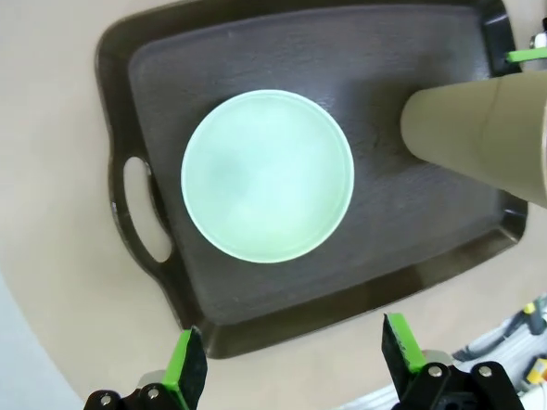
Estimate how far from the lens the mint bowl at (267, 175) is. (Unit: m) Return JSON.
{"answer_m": 0.253}
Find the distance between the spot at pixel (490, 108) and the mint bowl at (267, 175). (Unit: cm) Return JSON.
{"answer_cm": 16.6}
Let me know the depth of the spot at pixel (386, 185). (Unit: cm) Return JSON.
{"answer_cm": 31.0}
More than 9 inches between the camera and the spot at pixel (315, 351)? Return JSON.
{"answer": true}
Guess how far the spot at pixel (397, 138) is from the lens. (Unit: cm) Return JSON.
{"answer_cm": 29.7}
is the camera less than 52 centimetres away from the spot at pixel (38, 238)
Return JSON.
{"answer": true}
